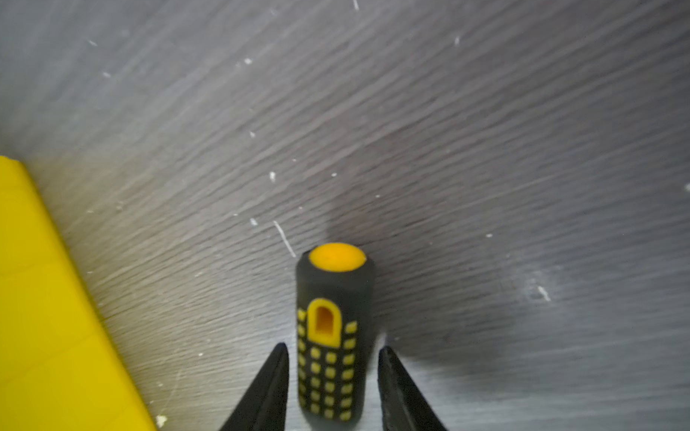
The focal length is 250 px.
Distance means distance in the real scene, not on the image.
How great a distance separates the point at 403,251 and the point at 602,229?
0.055 m

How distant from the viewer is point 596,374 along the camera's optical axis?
0.082 m

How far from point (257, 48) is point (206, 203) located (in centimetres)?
6.2

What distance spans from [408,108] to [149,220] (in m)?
0.127

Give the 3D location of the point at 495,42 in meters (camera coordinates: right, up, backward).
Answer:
(0.041, 0.045, -0.069)

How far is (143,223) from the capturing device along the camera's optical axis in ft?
0.402

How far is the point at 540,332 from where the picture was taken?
84 millimetres

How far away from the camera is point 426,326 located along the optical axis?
95mm

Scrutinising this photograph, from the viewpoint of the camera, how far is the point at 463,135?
0.251ft

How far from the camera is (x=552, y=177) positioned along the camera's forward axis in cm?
7.3

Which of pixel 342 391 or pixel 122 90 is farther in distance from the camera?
pixel 122 90

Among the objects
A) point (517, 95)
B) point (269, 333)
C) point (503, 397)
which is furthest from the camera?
point (269, 333)

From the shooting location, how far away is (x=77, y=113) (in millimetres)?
118

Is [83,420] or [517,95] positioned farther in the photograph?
[83,420]

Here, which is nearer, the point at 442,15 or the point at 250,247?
the point at 442,15

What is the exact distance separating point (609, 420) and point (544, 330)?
0.112 feet

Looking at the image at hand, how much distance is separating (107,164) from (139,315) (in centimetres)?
7.9

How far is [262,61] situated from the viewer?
0.287 ft

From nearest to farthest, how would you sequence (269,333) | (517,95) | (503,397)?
(517,95) < (503,397) < (269,333)

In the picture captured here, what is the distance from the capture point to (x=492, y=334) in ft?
0.289

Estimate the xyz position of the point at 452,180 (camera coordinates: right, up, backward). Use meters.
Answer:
(0.034, 0.010, -0.080)

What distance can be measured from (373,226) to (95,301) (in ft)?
0.582

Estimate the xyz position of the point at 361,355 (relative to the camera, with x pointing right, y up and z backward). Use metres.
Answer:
(0.005, -0.040, -0.079)
